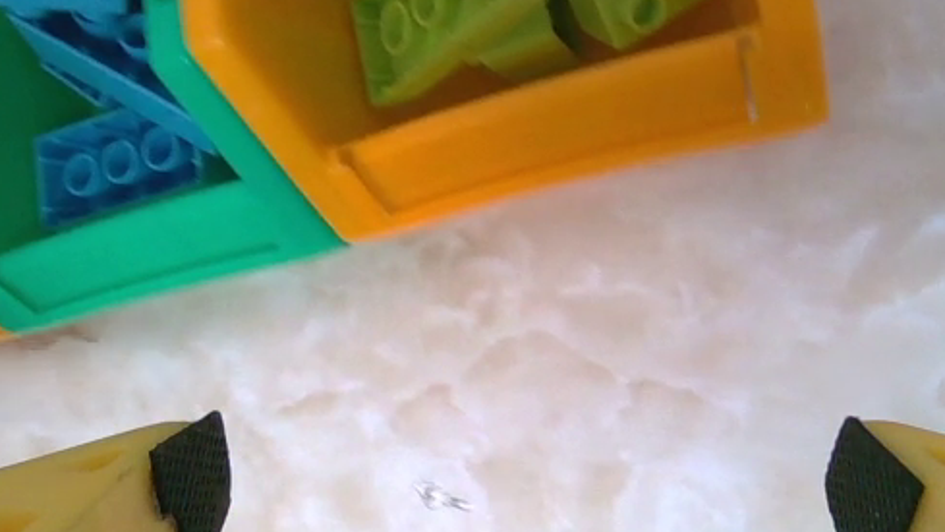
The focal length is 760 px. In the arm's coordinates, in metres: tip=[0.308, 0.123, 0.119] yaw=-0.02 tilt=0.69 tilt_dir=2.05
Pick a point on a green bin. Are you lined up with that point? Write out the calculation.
Green bin: at (114, 254)
Going straight down, the gripper lands at: (680, 366)
Offset right in the picture ≈ -0.146 m
Offset up in the picture ≈ 0.029 m
Picture right, in the arm's axes = (cos(yaw), sin(yaw)) = (cos(-0.02), sin(-0.02)) = (1.000, -0.020)
Picture up, in the arm's axes = (-sin(yaw), cos(yaw)) = (0.020, 1.000)
Move = offset right × picture right + offset up × picture up = -0.146 × (1.000, -0.020) + 0.029 × (0.020, 1.000) = (-0.145, 0.032) m
Goal = tip + move = (0.308, 0.123) + (-0.145, 0.032) = (0.163, 0.155) m
Length of the move = √((-0.145)² + 0.032²) = 0.148 m
Lined up (within 0.02 m)? 0.148 ≥ 0.02, so no
